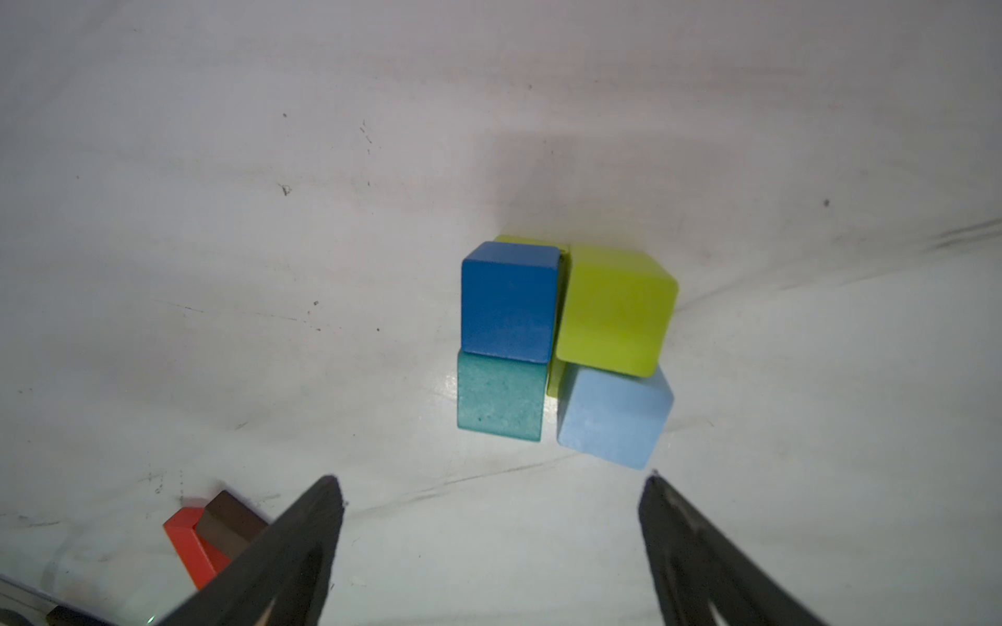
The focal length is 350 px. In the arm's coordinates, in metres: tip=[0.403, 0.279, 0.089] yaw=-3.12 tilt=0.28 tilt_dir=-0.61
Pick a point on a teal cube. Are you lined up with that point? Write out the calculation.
Teal cube: at (499, 385)
Going straight down, the gripper lands at: (505, 422)
Error right in the image ≈ -0.002 m
Error up in the image ≈ 0.014 m
Image right, in the arm's axes = (cos(yaw), sin(yaw)) = (cos(-3.12), sin(-3.12)) = (-1.000, -0.022)
Image up, in the arm's axes = (-sin(yaw), cos(yaw)) = (0.022, -1.000)
Move = error right * image right + error up * image up = -0.002 * (-1.000, -0.022) + 0.014 * (0.022, -1.000) = (0.002, -0.014) m
Goal = tip + move = (0.403, 0.279) + (0.002, -0.014) = (0.405, 0.265) m
Length of the move = sqrt(0.002^2 + (-0.014)^2) = 0.014 m
Lined up (within 0.02 m)? 0.014 < 0.02, so yes
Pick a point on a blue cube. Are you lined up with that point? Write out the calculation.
Blue cube: at (509, 272)
Going straight down, the gripper lands at: (505, 422)
Error right in the image ≈ 0.001 m
Error up in the image ≈ 0.051 m
Image right, in the arm's axes = (cos(yaw), sin(yaw)) = (cos(-3.12), sin(-3.12)) = (-1.000, -0.022)
Image up, in the arm's axes = (-sin(yaw), cos(yaw)) = (0.022, -1.000)
Move = error right * image right + error up * image up = 0.001 * (-1.000, -0.022) + 0.051 * (0.022, -1.000) = (0.000, -0.051) m
Goal = tip + move = (0.403, 0.279) + (0.000, -0.051) = (0.403, 0.228) m
Length of the move = sqrt(0.000^2 + (-0.051)^2) = 0.051 m
Lined up (within 0.02 m)? 0.051 >= 0.02, so no
